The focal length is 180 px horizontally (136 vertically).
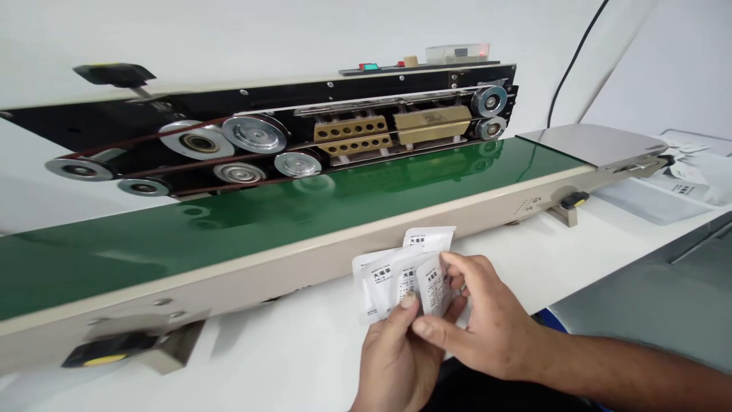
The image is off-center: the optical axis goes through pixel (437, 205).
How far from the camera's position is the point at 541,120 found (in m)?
0.581

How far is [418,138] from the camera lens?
273mm

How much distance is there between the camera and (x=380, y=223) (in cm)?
16.9

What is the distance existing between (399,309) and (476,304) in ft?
0.231

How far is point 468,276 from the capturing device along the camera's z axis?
0.177 m

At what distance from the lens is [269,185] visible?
24.8cm

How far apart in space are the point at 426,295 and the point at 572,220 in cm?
26.7

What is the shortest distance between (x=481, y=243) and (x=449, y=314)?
0.449 feet

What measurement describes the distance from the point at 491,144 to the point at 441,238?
24.8cm

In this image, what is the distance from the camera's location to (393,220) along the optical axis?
0.563ft

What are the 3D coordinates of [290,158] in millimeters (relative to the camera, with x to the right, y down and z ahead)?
(-189, -81, 234)

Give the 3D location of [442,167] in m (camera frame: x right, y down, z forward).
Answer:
(0.011, -0.094, 0.339)

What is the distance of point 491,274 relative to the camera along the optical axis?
7.42 inches

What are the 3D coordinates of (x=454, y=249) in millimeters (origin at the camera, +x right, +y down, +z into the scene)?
(29, 92, 293)

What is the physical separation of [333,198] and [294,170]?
0.255ft

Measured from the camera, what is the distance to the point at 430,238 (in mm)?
201

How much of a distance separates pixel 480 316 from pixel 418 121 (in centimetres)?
29.9

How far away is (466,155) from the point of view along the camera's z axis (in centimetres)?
33.3
